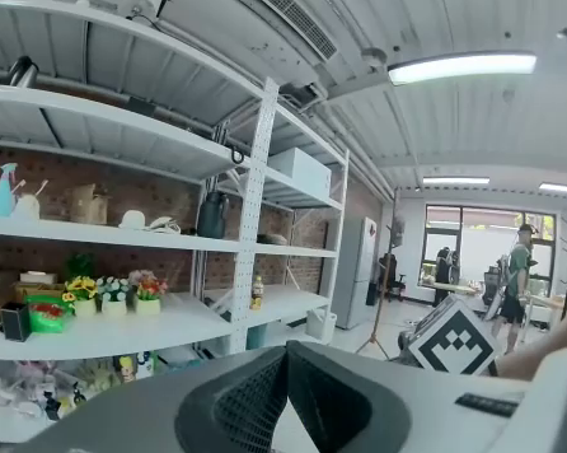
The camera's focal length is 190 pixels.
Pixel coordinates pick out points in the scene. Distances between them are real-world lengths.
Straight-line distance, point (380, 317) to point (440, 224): 3.5 m.
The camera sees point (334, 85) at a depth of 2.0 m.
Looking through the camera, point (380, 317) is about 2.9 m away.
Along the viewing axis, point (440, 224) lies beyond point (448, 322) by 4.3 m.
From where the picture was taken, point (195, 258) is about 1.3 m away.
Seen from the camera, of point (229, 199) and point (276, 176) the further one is point (229, 199).
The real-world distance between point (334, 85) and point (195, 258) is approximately 2.3 m.
